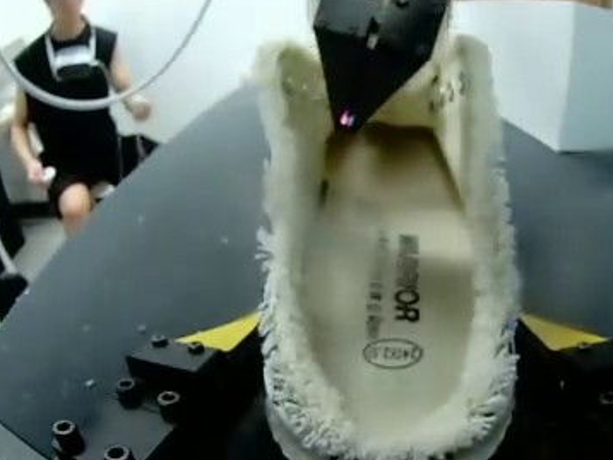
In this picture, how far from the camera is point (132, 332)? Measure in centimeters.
14.9 centimeters from the camera.
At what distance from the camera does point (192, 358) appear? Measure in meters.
Close to 0.082 meters.
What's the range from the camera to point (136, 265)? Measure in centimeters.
19.3 centimeters or so.
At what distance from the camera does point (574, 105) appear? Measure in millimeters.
It's about 244 millimeters away.
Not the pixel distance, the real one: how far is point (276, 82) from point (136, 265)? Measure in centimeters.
Best guess: 13.2 centimeters.
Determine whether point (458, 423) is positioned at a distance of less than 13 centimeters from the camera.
yes
